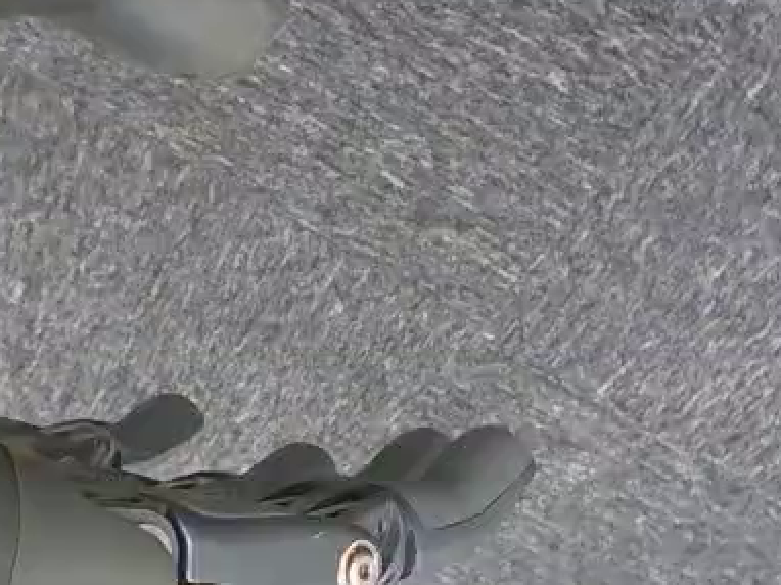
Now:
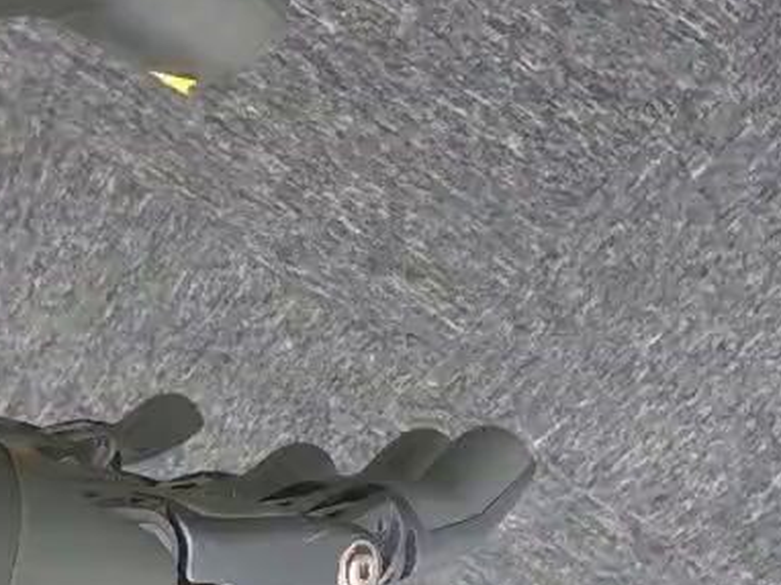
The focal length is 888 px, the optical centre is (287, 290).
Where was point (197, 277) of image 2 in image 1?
[241, 246]
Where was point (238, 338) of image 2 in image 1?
[287, 306]
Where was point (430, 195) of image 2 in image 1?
[473, 141]
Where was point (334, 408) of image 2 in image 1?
[390, 369]
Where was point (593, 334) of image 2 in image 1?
[654, 271]
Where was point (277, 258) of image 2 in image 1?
[321, 220]
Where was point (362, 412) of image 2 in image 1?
[420, 371]
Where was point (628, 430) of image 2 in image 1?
[697, 369]
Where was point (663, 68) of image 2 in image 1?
out of view
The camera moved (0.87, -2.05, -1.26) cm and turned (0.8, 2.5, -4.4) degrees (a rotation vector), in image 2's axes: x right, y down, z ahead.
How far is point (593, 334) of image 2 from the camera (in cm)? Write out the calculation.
Same point in image 1: (654, 271)
Lens distortion: small
With the camera's turn undone = (654, 271) rotated by (-0.8, -2.5, 4.4) degrees = (609, 310)
Disparity in y = 310 − 334 = -24 px
Pixels from centre = 310 − 290 = 20 px
Depth = (focal length × move down − pixels from centre × move ahead) ÷ disparity = (888 × (-2.05) − 20 × (-1.26)) ÷ (-24) = (-1820.4 − (-25.2)) ÷ (-24) = -1795.2 ÷ (-24) = 74.8 cm
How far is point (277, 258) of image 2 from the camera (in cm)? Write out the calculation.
Same point in image 1: (321, 220)
Lens distortion: small
With the camera's turn undone = (321, 220) rotated by (-0.8, -2.5, 4.4) degrees = (287, 234)
Disparity in y = 234 − 258 = -24 px
Pixels from centre = 234 − 290 = -56 px
Depth = (focal length × move down − pixels from centre × move ahead) ÷ disparity = (888 × (-2.05) − (-56) × (-1.26)) ÷ (-24) = (-1820.4 − 70.56) ÷ (-24) = -1890.96 ÷ (-24) = 78.8 cm
